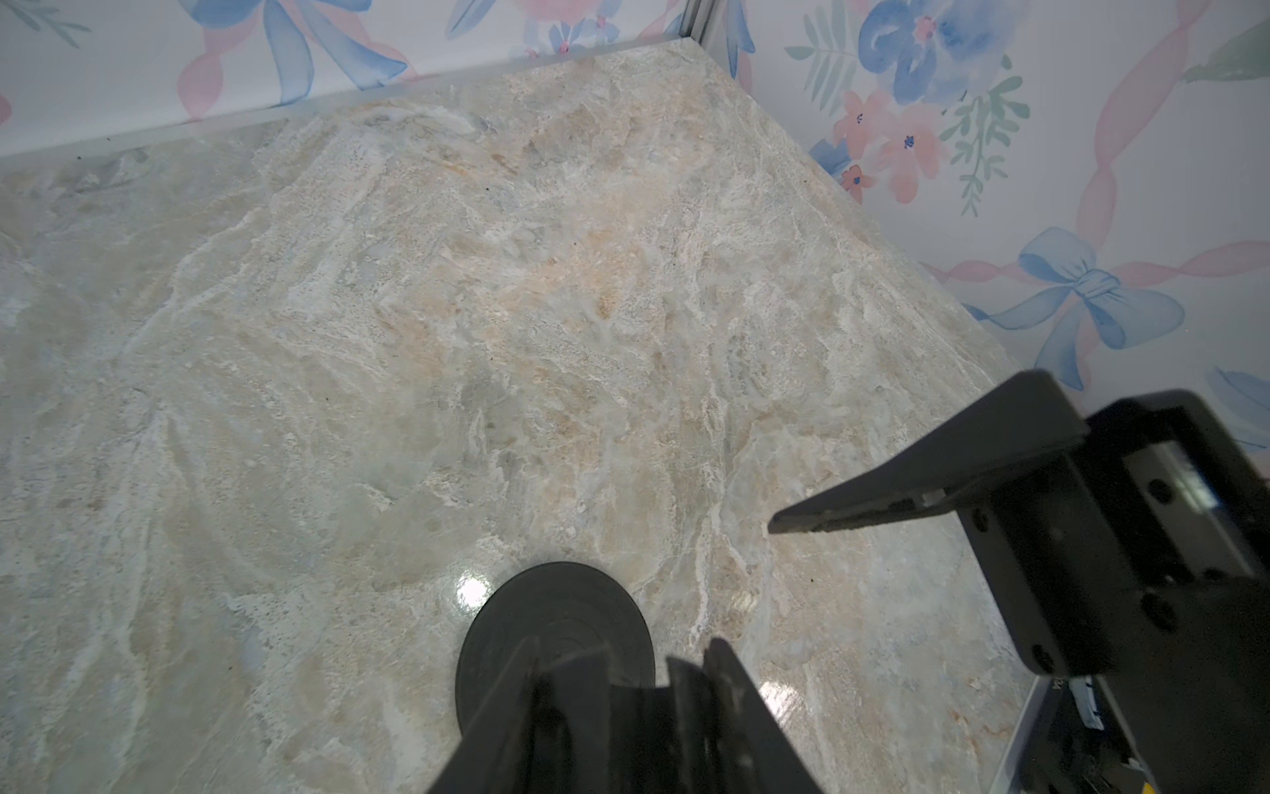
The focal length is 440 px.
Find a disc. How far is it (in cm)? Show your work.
Position in the image: (562, 602)
Opposite edges: (459, 657), (641, 615)
Size in pixels = √((641 − 459)² + (657 − 615)²) = 187 px
Physical size ≈ 10.4 cm
Depth = focal length × physical size / size in pixels = 440 × 10.4 / 187 = 24.5 cm
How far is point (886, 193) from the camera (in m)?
0.549
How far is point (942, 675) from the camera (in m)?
0.311
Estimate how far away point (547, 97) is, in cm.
47.2
